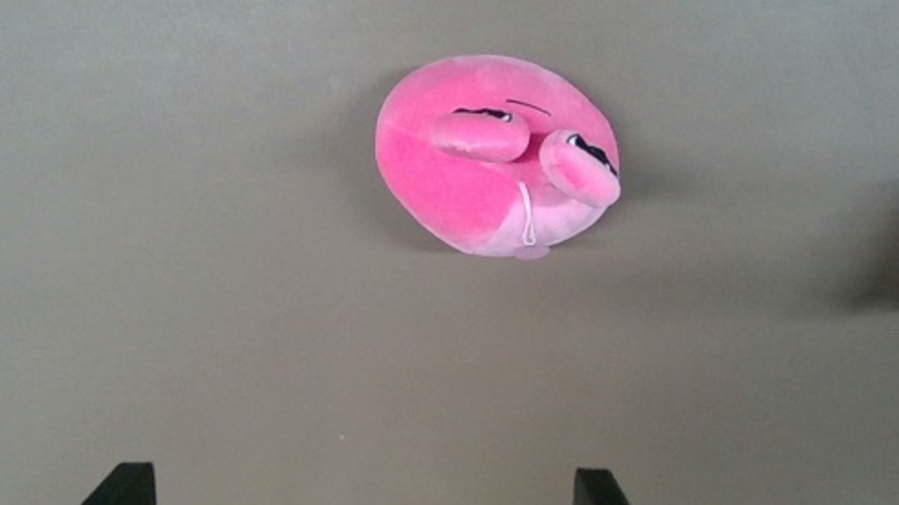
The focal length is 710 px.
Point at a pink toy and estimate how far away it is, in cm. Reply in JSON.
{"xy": [497, 150], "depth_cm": 43.2}
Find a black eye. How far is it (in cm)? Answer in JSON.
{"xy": [577, 141], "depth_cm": 45.5}
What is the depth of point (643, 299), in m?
0.631
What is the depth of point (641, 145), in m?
0.601
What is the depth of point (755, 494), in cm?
66.4
